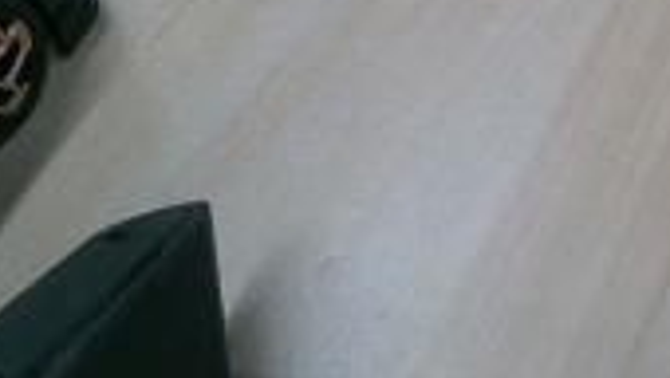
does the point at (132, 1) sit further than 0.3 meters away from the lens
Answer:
No.
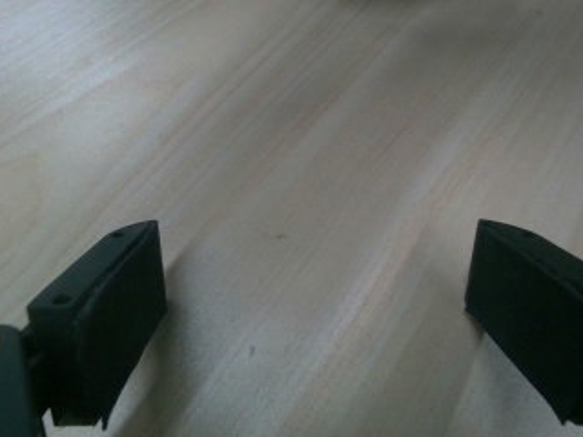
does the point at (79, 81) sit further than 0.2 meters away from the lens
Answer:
No.
